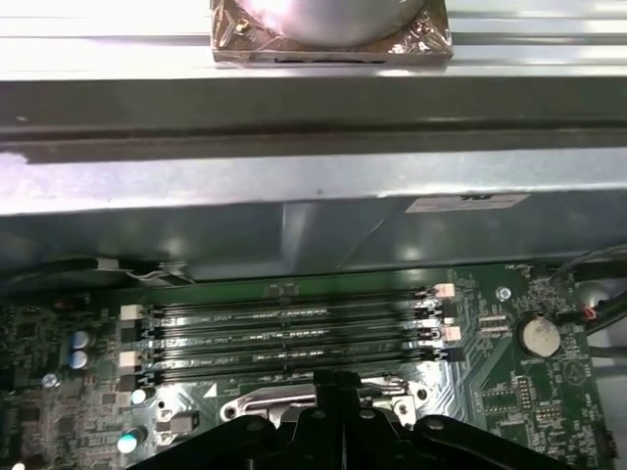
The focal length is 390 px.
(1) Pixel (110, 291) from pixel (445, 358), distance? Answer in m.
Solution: 0.17 m
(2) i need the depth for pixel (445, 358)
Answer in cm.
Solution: 19 cm
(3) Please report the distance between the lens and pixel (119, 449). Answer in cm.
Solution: 18 cm
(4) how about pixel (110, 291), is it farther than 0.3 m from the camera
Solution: Nope
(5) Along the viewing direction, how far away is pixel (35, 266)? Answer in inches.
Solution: 5 in
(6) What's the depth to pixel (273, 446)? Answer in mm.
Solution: 103 mm
